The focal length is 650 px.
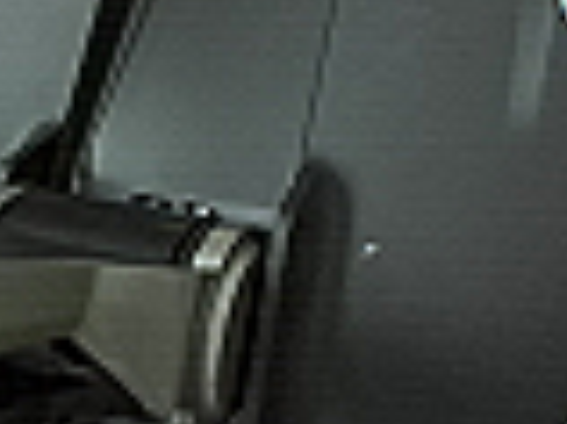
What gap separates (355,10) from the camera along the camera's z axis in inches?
17.36

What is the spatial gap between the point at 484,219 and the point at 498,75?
0.09 m

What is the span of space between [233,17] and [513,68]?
213 mm

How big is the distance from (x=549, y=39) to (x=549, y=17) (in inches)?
0.58

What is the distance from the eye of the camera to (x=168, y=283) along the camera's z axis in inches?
12.29

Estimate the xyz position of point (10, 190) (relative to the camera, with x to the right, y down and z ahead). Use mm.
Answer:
(-156, -13, 373)

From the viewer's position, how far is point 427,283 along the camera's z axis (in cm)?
39.6

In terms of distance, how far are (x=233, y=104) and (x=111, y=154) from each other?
10.5 cm

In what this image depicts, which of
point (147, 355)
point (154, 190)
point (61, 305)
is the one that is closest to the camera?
point (61, 305)

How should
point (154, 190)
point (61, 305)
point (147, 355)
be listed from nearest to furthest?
point (61, 305)
point (147, 355)
point (154, 190)

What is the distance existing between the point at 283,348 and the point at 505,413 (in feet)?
0.43

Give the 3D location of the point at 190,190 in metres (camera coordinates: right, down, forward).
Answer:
(-0.068, -0.016, 0.472)

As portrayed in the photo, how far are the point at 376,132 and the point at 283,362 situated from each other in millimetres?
156

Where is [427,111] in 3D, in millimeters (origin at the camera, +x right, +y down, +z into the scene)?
(93, -66, 417)

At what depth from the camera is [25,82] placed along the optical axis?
510mm

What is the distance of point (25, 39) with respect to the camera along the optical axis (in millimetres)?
517

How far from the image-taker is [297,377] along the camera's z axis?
39.3 cm

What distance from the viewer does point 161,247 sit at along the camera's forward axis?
0.34 m

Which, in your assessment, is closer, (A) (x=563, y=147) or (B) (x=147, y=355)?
(B) (x=147, y=355)

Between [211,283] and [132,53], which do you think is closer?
[211,283]

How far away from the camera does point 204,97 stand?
0.49m

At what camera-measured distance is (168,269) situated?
12.48 inches
